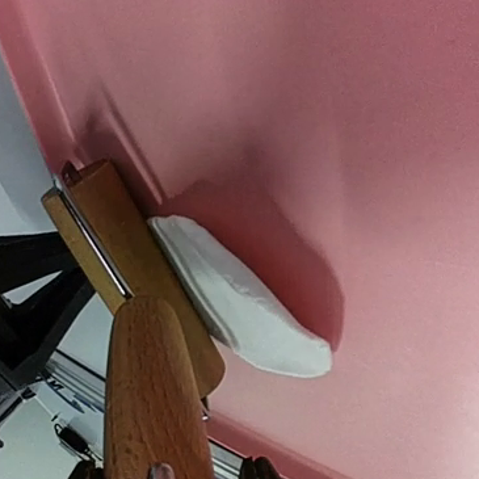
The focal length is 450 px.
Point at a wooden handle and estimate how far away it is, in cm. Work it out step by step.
Position in the image: (154, 407)
Edge pixels: (105, 424), (202, 417)
Size in pixels = sqrt((202 - 105)^2 + (424 - 417)^2) = 97 px
Actual size ≈ 2.4 cm
Distance = focal length * actual size / size in pixels = 450 * 2.4 / 97 = 11.1 cm
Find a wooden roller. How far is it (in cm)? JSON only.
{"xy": [101, 194], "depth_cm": 15.3}
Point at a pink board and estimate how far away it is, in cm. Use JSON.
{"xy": [378, 109], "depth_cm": 8.7}
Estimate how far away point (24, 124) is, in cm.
18.3
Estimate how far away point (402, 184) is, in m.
0.095
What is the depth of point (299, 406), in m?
0.200
